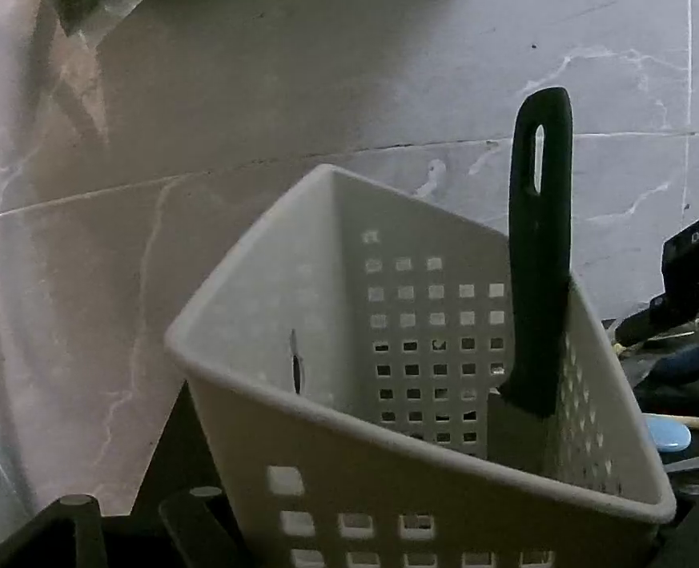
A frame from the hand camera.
As for pixel 660,285 and pixel 309,45, the farther away is pixel 660,285.
By my estimate, pixel 690,112 is 35 centimeters from the camera.
Pixel 19,241 sits 39 centimeters from the camera.
From where the picture was taken, pixel 471,195 is about 38 centimeters away.
Pixel 66,159 sits 37 centimeters from the camera.
The estimated distance from pixel 309,45 to pixel 19,241 is 25 centimeters.
